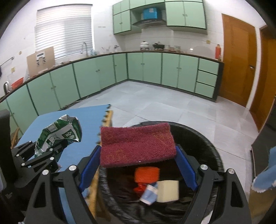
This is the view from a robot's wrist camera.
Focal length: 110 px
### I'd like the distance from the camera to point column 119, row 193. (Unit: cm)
21.8 centimeters

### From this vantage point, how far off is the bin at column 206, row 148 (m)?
0.271 meters

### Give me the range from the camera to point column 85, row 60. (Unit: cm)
152.4 centimeters

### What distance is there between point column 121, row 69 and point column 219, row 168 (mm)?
2560 millimeters

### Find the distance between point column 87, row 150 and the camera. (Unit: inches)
11.5 inches

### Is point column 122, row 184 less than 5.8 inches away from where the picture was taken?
no

